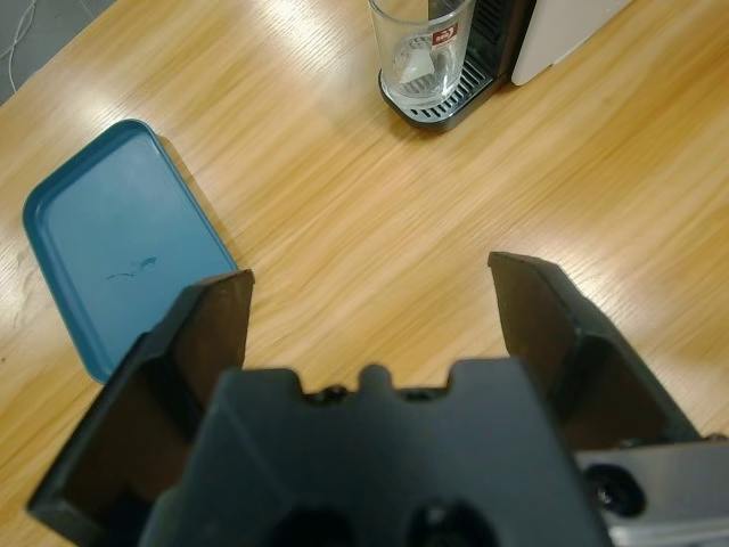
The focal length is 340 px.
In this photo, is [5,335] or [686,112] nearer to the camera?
[686,112]

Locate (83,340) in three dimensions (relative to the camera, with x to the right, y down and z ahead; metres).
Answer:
(-0.280, 0.043, 0.325)

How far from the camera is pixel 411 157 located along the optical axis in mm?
312

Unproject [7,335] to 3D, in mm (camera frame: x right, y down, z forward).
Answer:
(-383, 42, 344)

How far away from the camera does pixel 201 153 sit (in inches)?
13.47

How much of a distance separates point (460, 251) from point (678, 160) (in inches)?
7.76

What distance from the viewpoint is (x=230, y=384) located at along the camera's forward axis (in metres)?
0.057

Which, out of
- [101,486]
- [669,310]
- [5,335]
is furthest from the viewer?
[5,335]

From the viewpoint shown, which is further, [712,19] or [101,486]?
[712,19]

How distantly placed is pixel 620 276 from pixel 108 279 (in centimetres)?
46.8

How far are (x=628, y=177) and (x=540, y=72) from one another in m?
0.123

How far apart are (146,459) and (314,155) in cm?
30.7

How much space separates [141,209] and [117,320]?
114 mm

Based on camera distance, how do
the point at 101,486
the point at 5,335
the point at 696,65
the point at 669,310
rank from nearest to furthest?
the point at 101,486
the point at 669,310
the point at 696,65
the point at 5,335

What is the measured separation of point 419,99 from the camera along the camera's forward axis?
27.9cm

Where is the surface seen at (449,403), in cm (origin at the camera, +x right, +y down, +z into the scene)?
(1.2, 1.7, 5.1)

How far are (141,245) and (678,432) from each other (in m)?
0.403

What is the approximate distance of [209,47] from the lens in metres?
0.359

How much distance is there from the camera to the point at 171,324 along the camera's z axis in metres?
0.083

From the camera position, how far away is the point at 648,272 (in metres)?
0.271

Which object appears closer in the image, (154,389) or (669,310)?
(154,389)

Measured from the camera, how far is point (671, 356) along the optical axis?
260mm

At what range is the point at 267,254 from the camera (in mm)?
318
